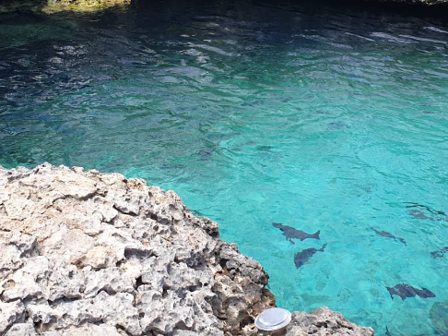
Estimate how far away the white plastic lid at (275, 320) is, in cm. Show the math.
Opposite edges: (254, 322), (291, 316)
Actual size: about 28.0 cm
Size in the image = sqrt((291 - 254)^2 + (322 - 316)^2) = 37 px
Focal length: about 510 px
Distance from the camera = focal length * actual size / size in the image = 510 * 28.0 / 37 = 385.9 cm
